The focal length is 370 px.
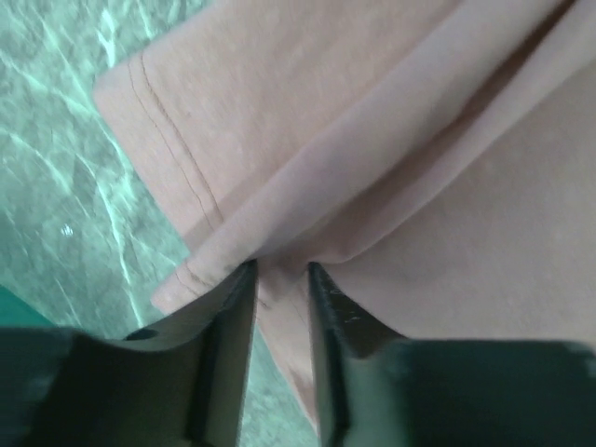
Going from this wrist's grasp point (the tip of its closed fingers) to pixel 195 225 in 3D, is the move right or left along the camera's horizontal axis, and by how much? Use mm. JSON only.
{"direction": "left", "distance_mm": 41}

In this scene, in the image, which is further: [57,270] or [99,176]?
[57,270]

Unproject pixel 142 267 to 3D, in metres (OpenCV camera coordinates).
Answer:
(-0.078, 0.021, 0.184)

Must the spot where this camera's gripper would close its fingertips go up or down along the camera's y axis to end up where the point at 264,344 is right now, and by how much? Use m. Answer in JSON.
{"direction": "down", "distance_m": 0.041}

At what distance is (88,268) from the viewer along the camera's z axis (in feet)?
0.63

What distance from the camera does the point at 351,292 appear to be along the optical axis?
15.6 cm

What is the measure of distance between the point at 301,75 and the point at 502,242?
0.10m

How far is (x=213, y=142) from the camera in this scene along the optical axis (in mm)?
151

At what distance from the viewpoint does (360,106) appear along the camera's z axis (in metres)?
0.12

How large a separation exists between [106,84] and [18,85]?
5.0 cm

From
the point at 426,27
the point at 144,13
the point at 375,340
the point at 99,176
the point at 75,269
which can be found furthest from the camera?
the point at 75,269

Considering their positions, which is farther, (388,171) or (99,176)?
(99,176)

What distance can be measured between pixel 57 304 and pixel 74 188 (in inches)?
3.01

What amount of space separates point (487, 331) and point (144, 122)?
0.17 meters

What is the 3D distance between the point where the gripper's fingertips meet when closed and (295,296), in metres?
0.02

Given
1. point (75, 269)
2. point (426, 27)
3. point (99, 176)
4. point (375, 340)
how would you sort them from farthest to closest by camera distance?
point (75, 269) → point (99, 176) → point (426, 27) → point (375, 340)

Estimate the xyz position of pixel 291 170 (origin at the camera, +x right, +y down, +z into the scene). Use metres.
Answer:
(-0.002, -0.020, 0.135)

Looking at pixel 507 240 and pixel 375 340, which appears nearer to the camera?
pixel 375 340

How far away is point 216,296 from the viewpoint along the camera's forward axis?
103mm

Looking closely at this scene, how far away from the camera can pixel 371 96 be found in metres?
0.12

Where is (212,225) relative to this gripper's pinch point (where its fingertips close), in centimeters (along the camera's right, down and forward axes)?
(-3.2, -1.8, 1.4)

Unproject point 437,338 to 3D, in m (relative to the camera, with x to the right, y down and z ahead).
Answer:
(0.061, 0.049, 0.158)

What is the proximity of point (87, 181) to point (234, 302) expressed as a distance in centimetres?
12.2

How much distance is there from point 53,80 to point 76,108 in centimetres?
1.5

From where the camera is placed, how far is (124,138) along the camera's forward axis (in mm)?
162

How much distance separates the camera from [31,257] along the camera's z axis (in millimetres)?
201

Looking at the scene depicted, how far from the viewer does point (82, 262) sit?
193 mm
